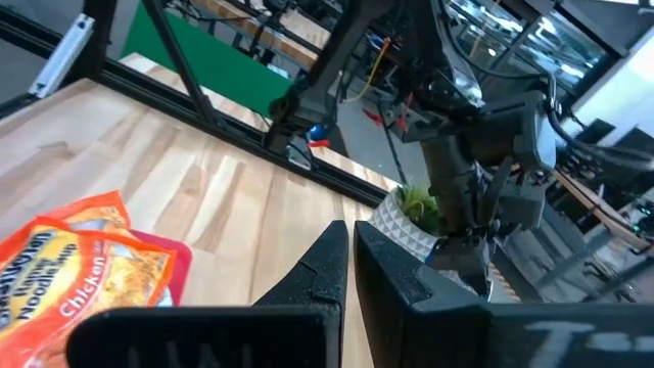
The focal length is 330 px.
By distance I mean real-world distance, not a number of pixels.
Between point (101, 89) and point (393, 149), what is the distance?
11.491ft

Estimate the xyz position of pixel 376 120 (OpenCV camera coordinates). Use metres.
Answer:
(0.683, -0.824, 4.411)

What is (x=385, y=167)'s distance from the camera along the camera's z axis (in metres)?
3.320

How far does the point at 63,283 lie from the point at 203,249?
8.49 inches

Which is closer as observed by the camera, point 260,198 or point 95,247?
point 95,247

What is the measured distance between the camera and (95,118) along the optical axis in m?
0.522

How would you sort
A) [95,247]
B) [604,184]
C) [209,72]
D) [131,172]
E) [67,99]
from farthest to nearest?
[604,184] → [209,72] → [67,99] → [131,172] → [95,247]

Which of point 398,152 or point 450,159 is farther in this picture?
point 398,152

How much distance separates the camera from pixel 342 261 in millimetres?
76

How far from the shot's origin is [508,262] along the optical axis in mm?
3260

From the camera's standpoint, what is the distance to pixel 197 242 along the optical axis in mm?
447

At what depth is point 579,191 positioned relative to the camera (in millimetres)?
3001

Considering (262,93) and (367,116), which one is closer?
(262,93)

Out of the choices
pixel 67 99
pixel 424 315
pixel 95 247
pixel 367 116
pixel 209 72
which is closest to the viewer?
pixel 424 315

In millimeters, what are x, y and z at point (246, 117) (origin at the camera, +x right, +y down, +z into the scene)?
(-186, -155, 789)

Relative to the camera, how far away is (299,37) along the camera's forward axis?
1674 mm

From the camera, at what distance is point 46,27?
1.870 ft

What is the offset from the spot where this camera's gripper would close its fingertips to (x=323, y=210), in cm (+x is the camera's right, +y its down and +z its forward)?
(-1.4, 3.7, 55.2)

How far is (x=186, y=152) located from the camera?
57.7cm

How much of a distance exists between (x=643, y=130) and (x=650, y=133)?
84 mm

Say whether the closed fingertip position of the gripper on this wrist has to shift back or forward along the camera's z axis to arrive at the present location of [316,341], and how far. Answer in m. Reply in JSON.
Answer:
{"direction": "back", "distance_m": 0.075}

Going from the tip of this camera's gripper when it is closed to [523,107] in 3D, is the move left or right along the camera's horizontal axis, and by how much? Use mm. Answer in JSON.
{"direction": "right", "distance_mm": 185}

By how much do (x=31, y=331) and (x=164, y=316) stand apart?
25.2 centimetres

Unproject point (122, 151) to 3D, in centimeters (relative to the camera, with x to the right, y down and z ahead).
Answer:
(-30.7, -4.6, 49.8)

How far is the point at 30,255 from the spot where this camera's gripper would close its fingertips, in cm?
26.3

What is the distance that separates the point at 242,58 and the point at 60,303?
5.211 ft

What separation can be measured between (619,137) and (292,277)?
19.528ft
